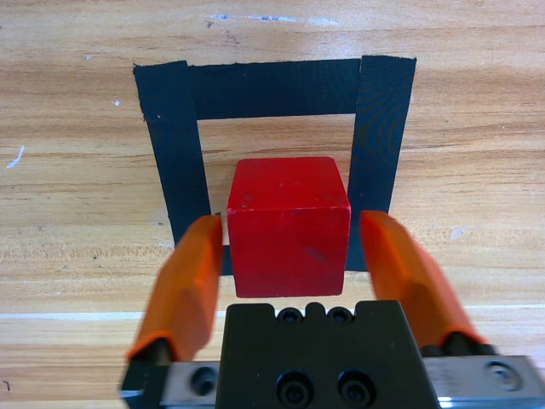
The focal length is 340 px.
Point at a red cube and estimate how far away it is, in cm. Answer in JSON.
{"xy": [288, 206], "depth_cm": 10.6}
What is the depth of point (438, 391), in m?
0.066
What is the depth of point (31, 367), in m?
0.218
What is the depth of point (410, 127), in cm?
13.3
